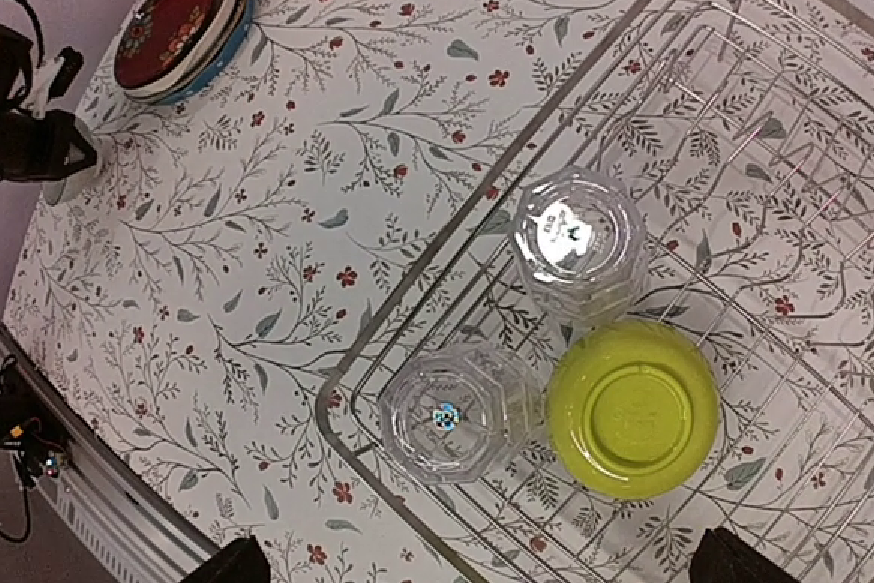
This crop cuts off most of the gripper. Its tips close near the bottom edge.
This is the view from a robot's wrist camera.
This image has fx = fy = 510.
Q: distance from camera to the dish rack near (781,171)? (Unit: mm) Format: JSON
A: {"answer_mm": 321}
Q: Is the dish rack to your left, gripper-wise? Format: JSON
A: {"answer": false}
Q: How far does the TCP still need to travel forward to reach the level of the lime-green bowl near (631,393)? (Unit: mm) Format: JSON
A: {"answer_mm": 153}
Q: To have my jaws aim straight at the dish rack, which way in my camera view: up or down? Format: JSON
A: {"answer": "up"}
